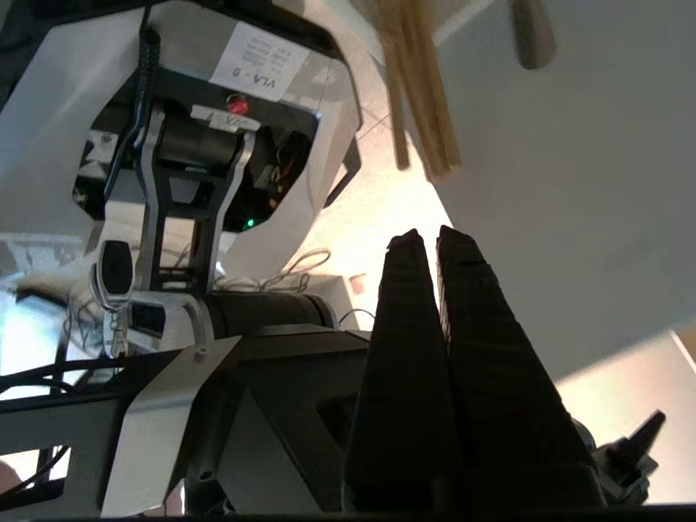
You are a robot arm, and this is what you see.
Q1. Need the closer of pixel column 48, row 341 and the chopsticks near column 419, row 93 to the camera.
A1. the chopsticks near column 419, row 93

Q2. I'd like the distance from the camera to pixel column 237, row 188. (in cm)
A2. 85.1cm

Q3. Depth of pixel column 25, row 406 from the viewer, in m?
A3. 0.334m

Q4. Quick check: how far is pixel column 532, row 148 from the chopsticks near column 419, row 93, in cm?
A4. 6.6cm

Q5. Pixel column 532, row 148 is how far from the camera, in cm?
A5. 23.8cm

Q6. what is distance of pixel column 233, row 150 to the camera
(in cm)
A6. 80.7cm

